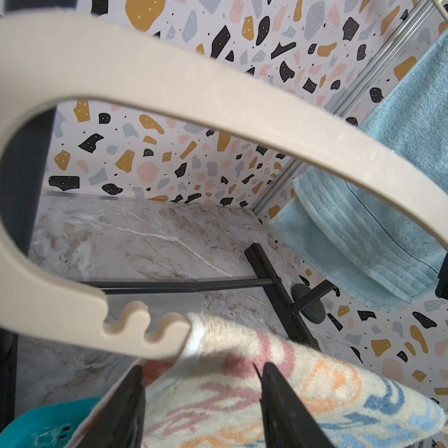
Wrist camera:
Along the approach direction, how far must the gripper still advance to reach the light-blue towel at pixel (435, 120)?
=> 0.304 m.
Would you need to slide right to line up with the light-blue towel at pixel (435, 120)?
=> Yes.
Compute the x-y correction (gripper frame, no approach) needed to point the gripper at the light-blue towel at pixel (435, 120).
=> Right by 0.314 m, then up by 0.063 m.
